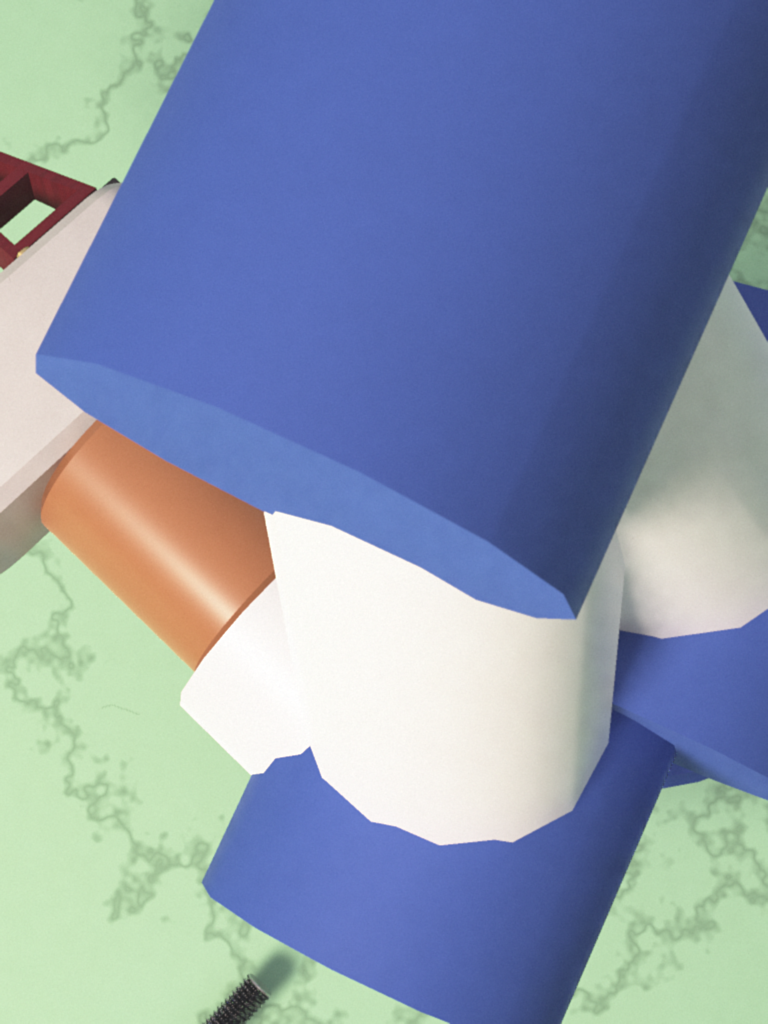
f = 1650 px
Question: What's the camera depth reading for the surface at [401, 692] in centimetres?
Answer: 35.7 cm.

Question: From this vantage point, how far off is the surface at [220, 965] in centimetres?
Answer: 60.6 cm.

Question: Can you tell how far the surface at [637, 858] is from the camera in centimetres?
Answer: 61.1 cm.

Question: please estimate depth for the surface at [546, 482]
Measure in centimetres.
Answer: 25.7 cm.

Question: How far back from the lens is the surface at [201, 252] in centimetres?
Answer: 25.2 cm.

